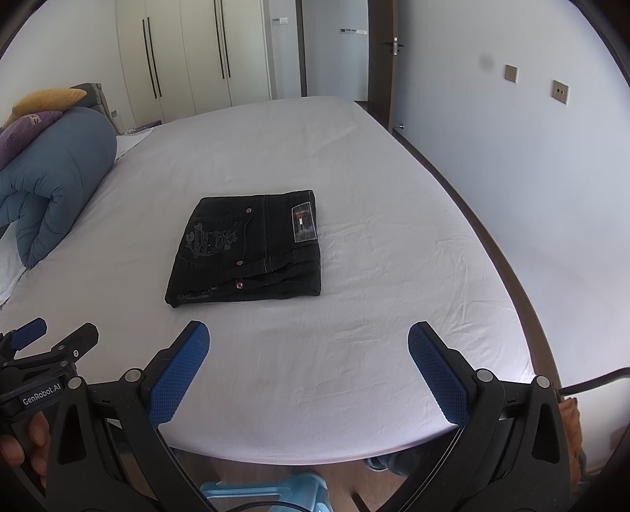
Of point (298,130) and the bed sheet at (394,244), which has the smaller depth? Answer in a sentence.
Between point (298,130) and the bed sheet at (394,244), the one that comes first in depth is the bed sheet at (394,244).
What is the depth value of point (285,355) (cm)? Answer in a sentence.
In this image, the depth of point (285,355) is roughly 29.3 cm.
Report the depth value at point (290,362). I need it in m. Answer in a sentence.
From where the picture was taken, point (290,362) is about 0.286 m away.
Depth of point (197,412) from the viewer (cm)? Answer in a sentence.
From the viewpoint of this photo, point (197,412) is 24.0 cm away.
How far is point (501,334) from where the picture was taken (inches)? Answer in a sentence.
Point (501,334) lies at roughly 10.7 in from the camera.
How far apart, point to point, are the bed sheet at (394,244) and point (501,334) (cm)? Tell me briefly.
Straight-line distance, the bed sheet at (394,244) to point (501,334): 24.4 cm.
